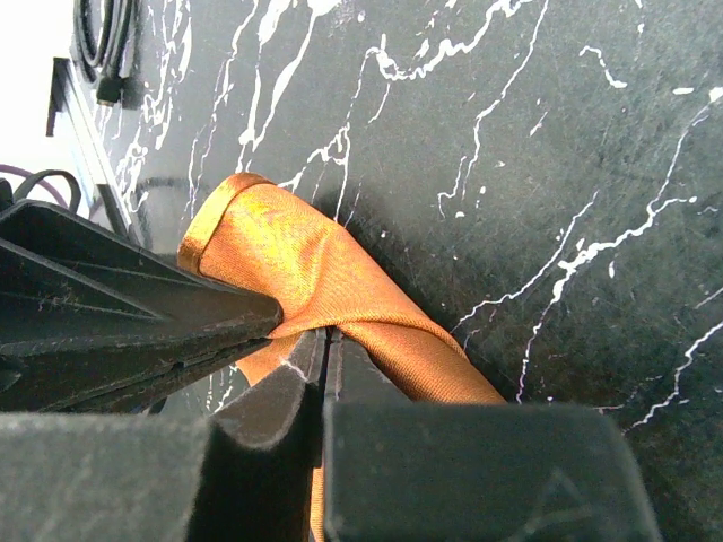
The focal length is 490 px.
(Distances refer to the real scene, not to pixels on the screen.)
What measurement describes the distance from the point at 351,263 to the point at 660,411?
8.4cm

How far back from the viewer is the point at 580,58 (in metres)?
0.105

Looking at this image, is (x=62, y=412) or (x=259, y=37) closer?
(x=62, y=412)

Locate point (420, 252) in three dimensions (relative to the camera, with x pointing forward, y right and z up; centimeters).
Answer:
(14.1, 1.7, 0.5)

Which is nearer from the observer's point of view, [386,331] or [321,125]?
[386,331]

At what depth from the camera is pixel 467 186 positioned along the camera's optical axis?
128 millimetres

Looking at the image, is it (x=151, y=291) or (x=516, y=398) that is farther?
(x=151, y=291)

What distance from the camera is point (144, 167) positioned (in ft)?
1.051

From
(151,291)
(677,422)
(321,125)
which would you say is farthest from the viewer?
(321,125)

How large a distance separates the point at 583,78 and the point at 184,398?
268mm

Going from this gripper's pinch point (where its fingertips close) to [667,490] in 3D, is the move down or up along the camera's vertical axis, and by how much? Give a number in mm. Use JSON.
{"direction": "down", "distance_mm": 24}

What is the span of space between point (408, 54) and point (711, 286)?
0.098 m

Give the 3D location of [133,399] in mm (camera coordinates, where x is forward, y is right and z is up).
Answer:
(123, -58, -33)

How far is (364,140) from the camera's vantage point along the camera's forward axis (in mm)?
157

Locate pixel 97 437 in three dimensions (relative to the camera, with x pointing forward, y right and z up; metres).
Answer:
(0.032, -0.017, -0.011)

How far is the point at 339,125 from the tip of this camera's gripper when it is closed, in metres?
0.071

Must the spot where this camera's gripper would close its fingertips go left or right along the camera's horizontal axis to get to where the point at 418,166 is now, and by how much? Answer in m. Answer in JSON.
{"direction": "right", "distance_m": 0.026}

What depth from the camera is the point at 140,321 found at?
129 millimetres

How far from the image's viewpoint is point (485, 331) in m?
0.126

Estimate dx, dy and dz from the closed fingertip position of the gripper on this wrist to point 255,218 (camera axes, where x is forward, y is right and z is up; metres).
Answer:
(0.007, -0.024, 0.036)

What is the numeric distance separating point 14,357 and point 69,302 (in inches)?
1.36

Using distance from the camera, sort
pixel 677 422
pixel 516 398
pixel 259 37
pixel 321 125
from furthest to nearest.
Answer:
pixel 259 37, pixel 321 125, pixel 516 398, pixel 677 422

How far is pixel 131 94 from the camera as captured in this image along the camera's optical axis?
33.6cm

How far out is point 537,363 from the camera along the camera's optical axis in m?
0.115

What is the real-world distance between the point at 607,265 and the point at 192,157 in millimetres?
220

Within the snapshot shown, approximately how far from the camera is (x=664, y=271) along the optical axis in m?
0.094

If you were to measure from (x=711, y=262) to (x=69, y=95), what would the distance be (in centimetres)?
57.4
